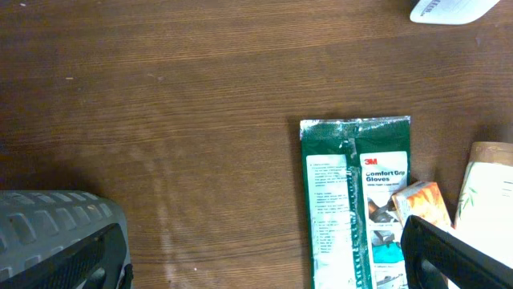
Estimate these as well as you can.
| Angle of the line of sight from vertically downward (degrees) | 5 |
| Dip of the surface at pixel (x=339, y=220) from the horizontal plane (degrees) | 3 |
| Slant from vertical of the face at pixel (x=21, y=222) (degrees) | 7 |
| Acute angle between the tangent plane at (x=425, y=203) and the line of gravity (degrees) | 75 |
